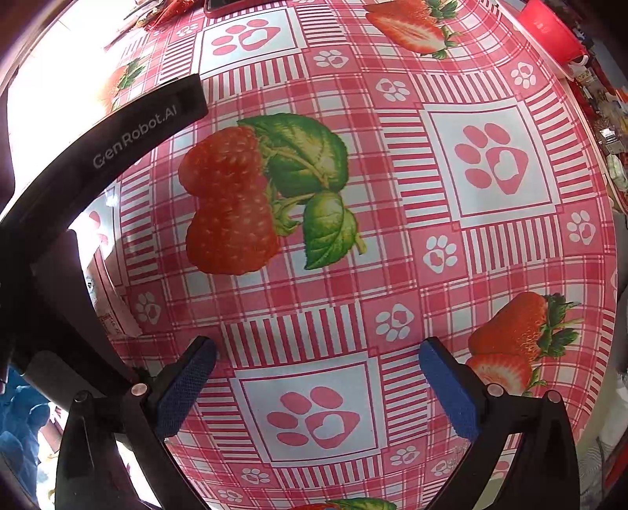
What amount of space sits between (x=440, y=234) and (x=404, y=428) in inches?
5.36

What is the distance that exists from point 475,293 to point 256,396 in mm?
157

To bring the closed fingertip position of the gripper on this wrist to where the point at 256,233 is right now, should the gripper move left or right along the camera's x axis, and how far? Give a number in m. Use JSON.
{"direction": "left", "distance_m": 0.035}

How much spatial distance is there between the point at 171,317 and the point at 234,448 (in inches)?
4.35

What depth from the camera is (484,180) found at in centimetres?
12.9

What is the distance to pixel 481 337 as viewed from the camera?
13.3 cm

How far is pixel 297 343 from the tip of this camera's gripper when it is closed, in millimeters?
15

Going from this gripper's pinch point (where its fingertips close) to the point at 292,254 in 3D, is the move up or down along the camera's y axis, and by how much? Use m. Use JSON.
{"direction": "up", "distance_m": 0.044}

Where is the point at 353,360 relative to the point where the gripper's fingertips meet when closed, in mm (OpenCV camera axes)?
(21, 19, 6)

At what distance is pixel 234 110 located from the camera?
0.128m

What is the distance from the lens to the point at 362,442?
0.453 ft

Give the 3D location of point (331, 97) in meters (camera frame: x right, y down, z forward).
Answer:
(0.010, -0.110, 0.128)

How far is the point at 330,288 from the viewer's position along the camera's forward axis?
0.437 ft

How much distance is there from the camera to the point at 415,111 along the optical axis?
5.02 inches

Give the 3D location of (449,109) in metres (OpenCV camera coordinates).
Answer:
(0.096, -0.114, 0.127)

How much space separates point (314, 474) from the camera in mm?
139

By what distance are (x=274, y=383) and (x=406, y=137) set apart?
0.175 metres

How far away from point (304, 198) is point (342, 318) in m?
0.071

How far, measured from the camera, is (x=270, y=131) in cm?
12.8

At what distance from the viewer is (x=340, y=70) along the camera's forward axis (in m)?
0.126

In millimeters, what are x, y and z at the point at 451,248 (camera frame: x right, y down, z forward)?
(82, -11, 132)

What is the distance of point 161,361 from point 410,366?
0.553 ft
